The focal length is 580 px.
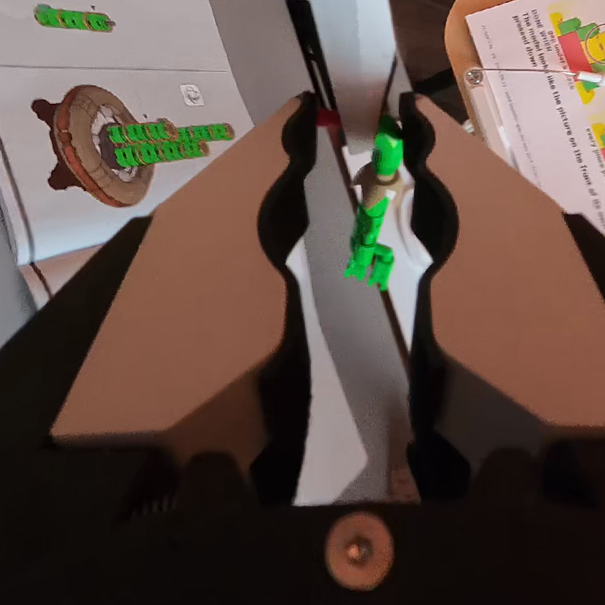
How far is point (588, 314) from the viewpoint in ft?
0.250

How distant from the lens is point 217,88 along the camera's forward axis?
0.388m

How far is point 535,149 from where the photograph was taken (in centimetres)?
38.0

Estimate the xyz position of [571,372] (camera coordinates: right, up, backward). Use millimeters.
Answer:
(33, -8, -71)

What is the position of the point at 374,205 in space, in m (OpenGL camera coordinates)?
(0.018, 0.024, -0.138)

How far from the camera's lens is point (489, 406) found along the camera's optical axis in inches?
2.78

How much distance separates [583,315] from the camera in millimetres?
76

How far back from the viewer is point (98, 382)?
0.077m

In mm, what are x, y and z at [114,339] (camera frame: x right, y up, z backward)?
(-23, -3, -81)

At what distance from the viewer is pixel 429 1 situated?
2391mm

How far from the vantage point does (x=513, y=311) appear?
78 mm

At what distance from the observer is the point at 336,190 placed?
0.467 meters
